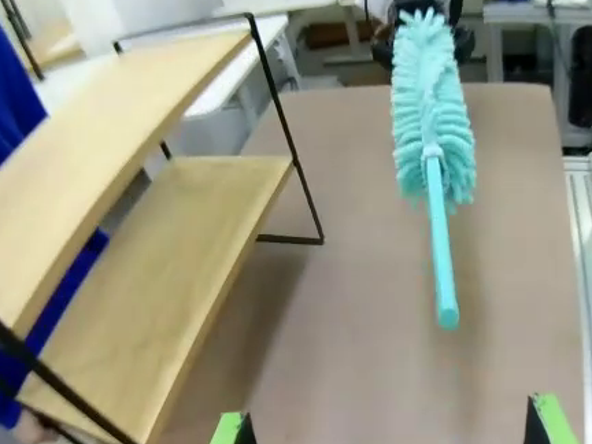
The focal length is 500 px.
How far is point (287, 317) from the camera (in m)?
0.665
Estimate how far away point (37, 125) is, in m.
0.688
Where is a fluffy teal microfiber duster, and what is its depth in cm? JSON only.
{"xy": [435, 156], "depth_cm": 36.9}
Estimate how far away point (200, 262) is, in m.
0.529
